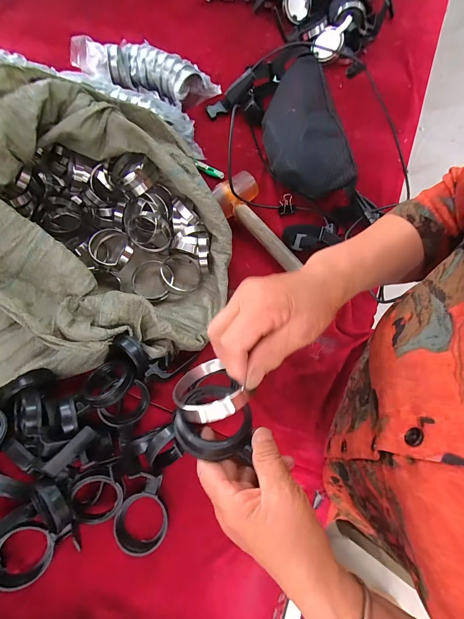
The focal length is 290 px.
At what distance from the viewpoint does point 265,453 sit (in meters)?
0.236

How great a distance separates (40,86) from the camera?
37.8 cm

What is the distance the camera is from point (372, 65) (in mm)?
696

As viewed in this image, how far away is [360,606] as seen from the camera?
0.621ft

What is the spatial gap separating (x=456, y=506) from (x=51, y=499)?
0.427 m

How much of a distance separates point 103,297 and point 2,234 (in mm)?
144

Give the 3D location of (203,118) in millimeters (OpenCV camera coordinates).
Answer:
(-61, -408, 623)

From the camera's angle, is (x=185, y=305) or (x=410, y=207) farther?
(x=185, y=305)

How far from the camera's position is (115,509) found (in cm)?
39.2

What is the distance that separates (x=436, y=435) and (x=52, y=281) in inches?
18.46

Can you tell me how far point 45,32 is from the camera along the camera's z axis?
0.752m

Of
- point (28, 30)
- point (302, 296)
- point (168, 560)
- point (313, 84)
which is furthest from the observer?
point (28, 30)

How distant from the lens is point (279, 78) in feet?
1.989

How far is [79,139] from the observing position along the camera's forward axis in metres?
0.416

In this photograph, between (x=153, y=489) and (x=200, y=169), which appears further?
(x=200, y=169)

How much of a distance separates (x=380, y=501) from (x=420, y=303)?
17.2 centimetres

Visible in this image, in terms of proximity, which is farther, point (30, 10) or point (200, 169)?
point (30, 10)

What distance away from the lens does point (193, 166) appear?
49.9 cm

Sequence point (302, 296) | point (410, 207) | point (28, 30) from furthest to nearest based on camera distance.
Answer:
point (28, 30) > point (410, 207) > point (302, 296)

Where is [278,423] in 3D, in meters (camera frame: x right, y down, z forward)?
(0.071, 0.175, 0.446)

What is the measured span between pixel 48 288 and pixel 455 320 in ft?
1.558

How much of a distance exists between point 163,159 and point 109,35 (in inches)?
23.75

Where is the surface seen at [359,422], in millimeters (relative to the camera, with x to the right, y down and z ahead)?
(122, 108, 277)
